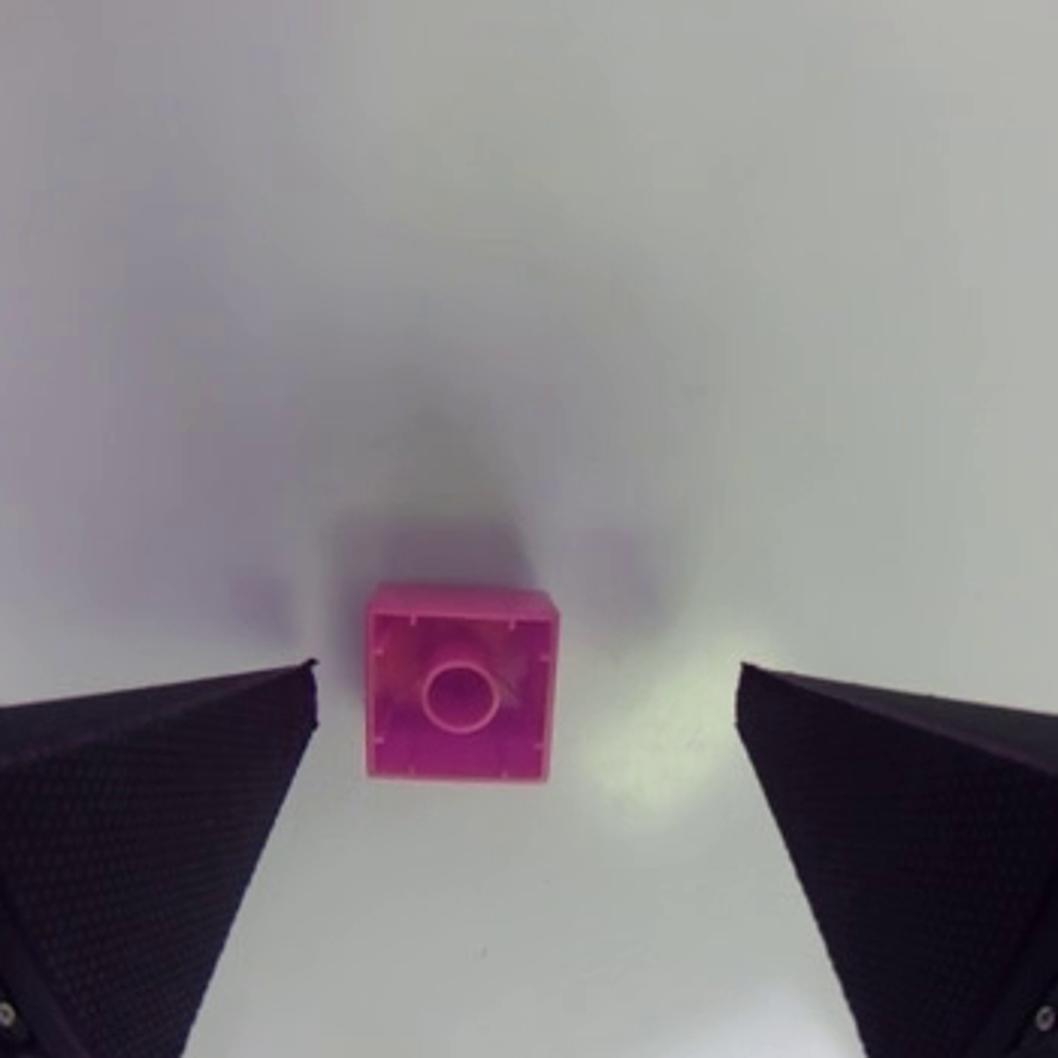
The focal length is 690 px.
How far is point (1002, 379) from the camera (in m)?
0.142
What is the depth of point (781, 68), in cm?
13.0
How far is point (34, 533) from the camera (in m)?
0.121
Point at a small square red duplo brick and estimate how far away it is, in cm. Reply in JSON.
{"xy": [457, 636], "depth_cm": 11.2}
